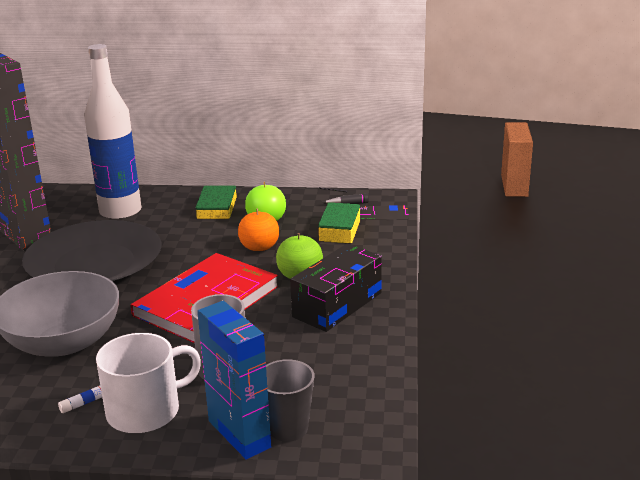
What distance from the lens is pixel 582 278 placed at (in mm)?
2872

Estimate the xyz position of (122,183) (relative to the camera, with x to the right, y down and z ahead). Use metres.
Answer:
(-0.346, -0.099, 1.606)

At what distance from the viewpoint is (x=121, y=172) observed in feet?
5.238

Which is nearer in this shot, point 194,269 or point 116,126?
point 194,269

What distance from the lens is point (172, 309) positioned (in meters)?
1.322

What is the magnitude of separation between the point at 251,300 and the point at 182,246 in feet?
0.742

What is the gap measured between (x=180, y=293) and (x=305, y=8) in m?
0.706

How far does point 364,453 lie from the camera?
107.2cm

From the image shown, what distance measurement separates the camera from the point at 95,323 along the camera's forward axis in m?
1.220

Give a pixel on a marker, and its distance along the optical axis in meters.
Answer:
(350, 199), 1.648 meters

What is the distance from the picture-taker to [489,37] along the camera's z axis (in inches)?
156.46

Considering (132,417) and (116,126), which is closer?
(132,417)

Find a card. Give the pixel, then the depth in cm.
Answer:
(384,213), 162.1 cm

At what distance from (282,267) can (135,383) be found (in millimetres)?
379

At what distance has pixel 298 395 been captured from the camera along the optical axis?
3.459 ft

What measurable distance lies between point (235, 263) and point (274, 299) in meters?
0.101

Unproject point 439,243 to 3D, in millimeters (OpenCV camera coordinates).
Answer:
(404, 12, 3098)

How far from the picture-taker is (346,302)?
1.315 m

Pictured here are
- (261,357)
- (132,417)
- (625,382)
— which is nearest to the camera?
(261,357)
